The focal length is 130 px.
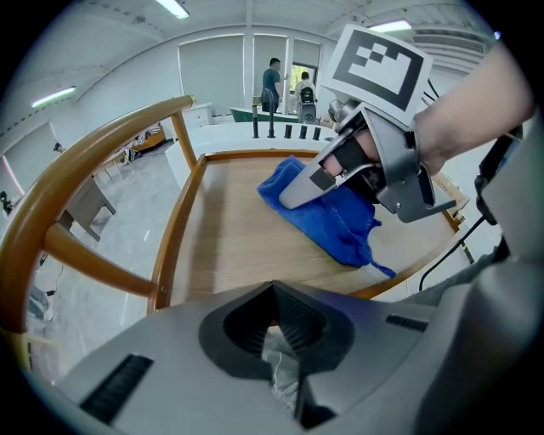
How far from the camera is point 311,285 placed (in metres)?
0.117

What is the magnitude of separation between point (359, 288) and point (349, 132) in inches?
5.83

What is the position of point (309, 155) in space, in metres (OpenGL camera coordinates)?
(0.088, 0.146, -0.270)

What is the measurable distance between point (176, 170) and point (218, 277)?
922mm

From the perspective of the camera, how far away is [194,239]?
0.142 metres

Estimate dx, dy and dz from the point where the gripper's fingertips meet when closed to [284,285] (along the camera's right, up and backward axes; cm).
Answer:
(0.3, -0.1, 1.3)

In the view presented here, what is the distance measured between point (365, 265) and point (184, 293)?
7.50 inches

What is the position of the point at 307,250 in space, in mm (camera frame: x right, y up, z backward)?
(41, -36, -141)

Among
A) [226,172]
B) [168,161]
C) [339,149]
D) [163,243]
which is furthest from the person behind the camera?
[168,161]

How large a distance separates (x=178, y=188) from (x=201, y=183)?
1.461m

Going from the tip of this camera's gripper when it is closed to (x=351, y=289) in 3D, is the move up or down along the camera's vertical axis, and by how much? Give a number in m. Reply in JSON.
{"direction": "down", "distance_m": 0.021}

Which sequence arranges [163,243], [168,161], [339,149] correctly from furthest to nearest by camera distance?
1. [168,161]
2. [163,243]
3. [339,149]

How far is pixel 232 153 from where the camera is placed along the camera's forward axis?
249mm

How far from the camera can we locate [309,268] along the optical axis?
12.8 centimetres

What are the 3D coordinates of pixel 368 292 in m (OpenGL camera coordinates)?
(0.106, -0.081, -0.109)

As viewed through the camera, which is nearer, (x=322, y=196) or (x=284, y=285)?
(x=284, y=285)

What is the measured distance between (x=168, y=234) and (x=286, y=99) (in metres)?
3.964

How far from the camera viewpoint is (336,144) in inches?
3.31

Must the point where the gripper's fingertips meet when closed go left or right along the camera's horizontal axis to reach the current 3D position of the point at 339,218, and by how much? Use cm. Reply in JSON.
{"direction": "right", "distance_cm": 6.1}

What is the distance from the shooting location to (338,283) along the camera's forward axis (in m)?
0.117

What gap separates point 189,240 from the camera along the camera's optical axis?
14.0cm

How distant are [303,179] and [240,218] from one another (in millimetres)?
93

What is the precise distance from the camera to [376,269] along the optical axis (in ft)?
0.409

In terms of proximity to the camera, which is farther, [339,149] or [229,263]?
[229,263]

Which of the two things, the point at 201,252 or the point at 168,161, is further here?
the point at 168,161

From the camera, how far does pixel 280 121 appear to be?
1.914 meters

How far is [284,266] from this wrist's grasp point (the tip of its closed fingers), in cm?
2.1
